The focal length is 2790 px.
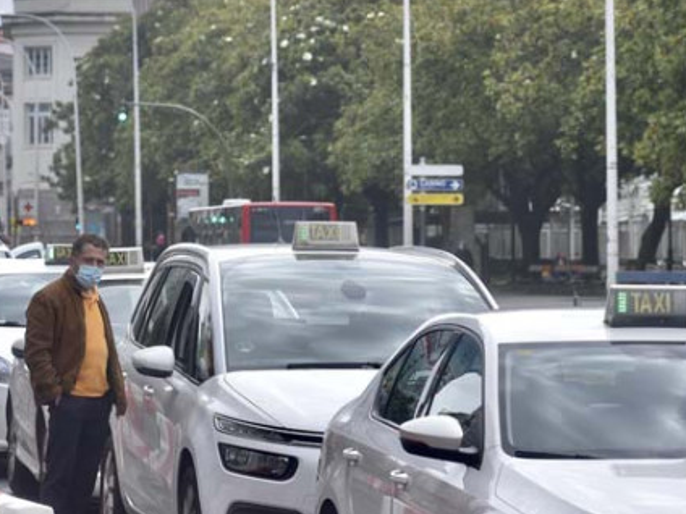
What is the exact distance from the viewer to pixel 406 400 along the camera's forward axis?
10039 mm

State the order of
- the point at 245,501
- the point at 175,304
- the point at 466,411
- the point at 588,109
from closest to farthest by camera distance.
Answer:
1. the point at 466,411
2. the point at 245,501
3. the point at 175,304
4. the point at 588,109

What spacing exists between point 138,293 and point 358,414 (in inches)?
352

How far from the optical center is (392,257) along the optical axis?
1428 centimetres

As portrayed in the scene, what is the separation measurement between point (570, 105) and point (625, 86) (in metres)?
3.29

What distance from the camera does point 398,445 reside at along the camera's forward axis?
385 inches

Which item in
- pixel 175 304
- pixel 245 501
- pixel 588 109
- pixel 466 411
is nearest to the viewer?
pixel 466 411

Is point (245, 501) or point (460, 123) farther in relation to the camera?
point (460, 123)

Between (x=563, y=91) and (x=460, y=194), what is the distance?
562cm

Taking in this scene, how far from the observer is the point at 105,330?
45.6ft

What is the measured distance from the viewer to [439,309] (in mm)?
13799

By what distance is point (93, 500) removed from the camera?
1739 cm

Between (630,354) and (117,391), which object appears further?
(117,391)

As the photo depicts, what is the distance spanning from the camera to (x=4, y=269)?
23075mm

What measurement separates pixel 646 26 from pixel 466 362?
53.6 meters

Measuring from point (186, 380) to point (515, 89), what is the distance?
56.6 metres

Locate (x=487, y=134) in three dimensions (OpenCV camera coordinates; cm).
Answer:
(381, -321, 7358)

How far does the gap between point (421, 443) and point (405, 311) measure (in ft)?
15.4

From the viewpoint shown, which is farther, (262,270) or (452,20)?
(452,20)

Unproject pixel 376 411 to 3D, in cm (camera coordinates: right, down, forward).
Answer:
(12, 57, 1033)

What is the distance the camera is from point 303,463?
12175 mm

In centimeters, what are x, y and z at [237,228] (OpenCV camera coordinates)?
(-283, -76, 7458)

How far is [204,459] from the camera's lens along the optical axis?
12.5 metres
